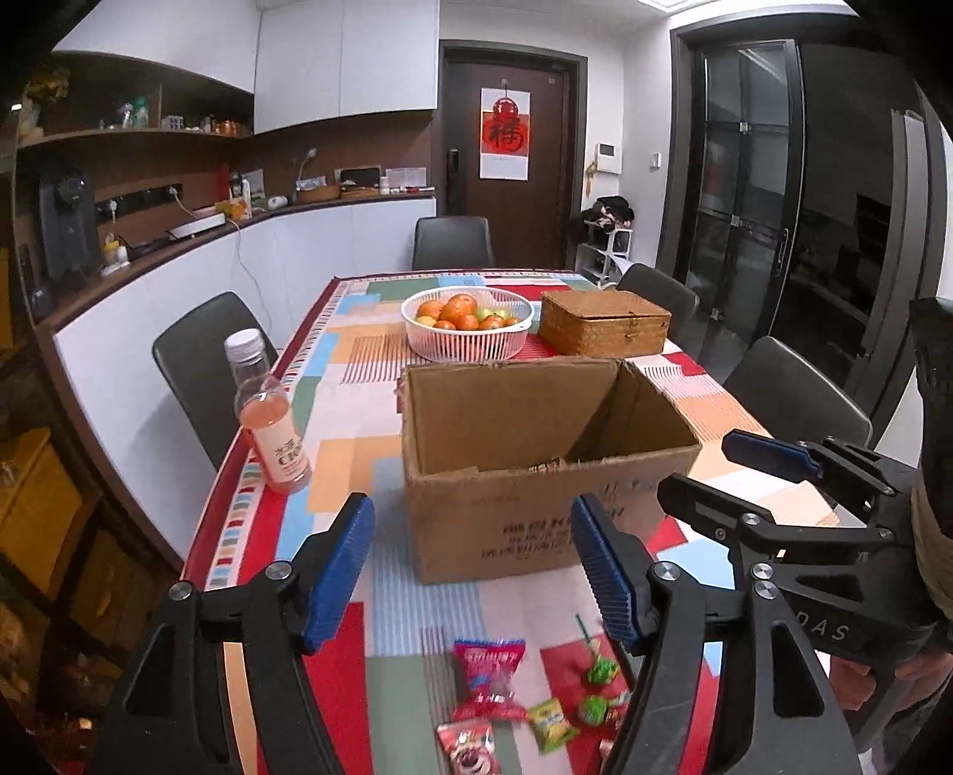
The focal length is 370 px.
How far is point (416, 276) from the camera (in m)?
1.162
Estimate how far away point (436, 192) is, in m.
2.002
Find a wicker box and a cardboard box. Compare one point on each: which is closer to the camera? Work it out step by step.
Wicker box: at (597, 324), depth: about 63.2 cm
Cardboard box: at (501, 442), depth: about 40.9 cm
Compare the depths: 40.9 < 63.2
Answer: cardboard box
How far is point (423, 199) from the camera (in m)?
1.753
